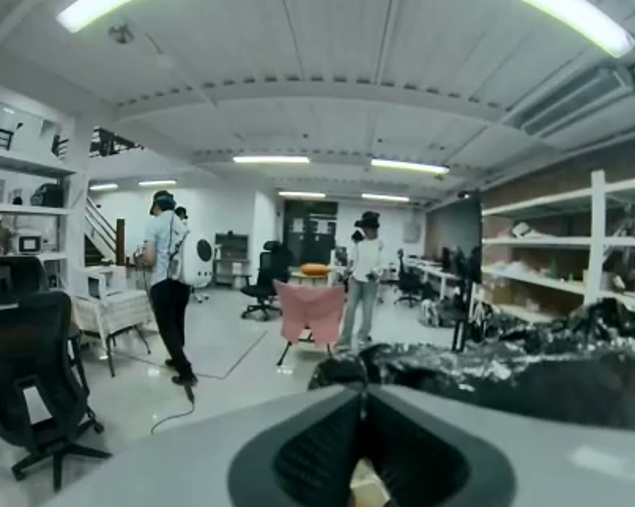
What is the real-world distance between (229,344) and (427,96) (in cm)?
350.9

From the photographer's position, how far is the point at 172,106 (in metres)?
2.467

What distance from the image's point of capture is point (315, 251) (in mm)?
5200

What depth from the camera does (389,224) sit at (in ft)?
16.275

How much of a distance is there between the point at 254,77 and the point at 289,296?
2.306 m

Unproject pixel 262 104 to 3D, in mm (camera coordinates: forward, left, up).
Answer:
(2810, 743, 1889)

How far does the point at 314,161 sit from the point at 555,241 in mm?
3948

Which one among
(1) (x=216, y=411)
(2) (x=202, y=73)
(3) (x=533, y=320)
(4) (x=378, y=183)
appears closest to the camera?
(1) (x=216, y=411)

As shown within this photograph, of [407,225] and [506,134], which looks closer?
[506,134]

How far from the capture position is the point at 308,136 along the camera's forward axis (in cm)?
370.6

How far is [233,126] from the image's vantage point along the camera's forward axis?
3.451 m

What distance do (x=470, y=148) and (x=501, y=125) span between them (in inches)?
48.70

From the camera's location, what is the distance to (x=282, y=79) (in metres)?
2.274

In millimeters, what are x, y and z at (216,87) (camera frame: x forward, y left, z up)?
(2395, 1193, 1882)

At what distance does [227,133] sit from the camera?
3.659m

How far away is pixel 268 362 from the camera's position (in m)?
2.245

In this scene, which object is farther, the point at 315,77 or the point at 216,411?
the point at 315,77
